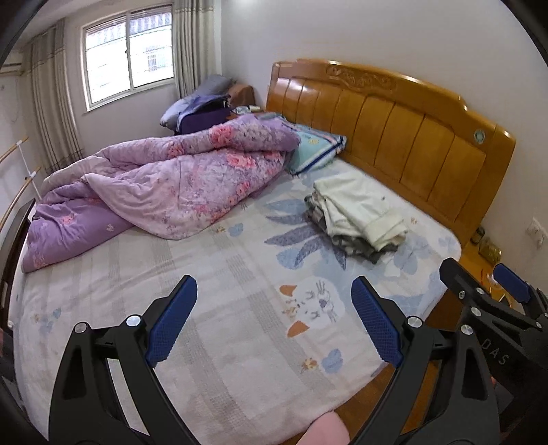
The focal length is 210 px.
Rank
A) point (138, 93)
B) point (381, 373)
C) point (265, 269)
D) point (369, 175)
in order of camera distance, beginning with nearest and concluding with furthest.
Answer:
point (381, 373) → point (265, 269) → point (369, 175) → point (138, 93)

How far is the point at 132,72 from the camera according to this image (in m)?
1.860

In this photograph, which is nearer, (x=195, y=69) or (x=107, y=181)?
(x=107, y=181)

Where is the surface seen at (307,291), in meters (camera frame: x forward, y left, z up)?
(0.599, -0.098, -0.214)

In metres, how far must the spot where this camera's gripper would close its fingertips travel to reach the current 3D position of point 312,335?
0.467

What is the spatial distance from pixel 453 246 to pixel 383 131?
66.5cm

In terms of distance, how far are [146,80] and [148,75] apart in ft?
0.272

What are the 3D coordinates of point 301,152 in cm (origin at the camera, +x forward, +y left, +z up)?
(111.5, -14.4, 37.4)

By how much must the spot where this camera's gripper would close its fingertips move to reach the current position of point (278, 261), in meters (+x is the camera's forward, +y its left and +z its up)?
(0.550, -0.010, -0.100)

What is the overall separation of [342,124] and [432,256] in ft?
2.871

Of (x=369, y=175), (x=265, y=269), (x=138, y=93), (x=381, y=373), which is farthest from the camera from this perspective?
(x=138, y=93)

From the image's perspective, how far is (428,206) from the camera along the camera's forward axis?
811mm

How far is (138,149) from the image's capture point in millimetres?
994

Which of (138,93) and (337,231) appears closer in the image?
(337,231)

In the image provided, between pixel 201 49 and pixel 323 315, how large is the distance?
3295 mm

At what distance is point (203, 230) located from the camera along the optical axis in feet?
2.539

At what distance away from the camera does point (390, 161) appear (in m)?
0.926

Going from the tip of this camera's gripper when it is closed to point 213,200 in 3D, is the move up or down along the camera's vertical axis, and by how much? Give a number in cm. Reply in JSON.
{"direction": "up", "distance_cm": 11.3}

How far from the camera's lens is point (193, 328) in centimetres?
47.5

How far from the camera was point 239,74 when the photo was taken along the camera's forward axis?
213.9 cm

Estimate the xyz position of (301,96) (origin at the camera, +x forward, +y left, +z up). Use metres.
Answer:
(1.308, -0.192, 0.887)

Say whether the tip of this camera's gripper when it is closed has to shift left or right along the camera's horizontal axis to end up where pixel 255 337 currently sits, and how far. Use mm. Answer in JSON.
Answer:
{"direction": "left", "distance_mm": 50}

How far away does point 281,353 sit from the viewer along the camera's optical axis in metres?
0.443

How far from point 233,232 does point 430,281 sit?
2.519 ft

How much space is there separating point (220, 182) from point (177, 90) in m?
2.501

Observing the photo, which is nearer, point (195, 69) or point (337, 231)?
point (337, 231)

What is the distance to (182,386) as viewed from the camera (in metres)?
0.346
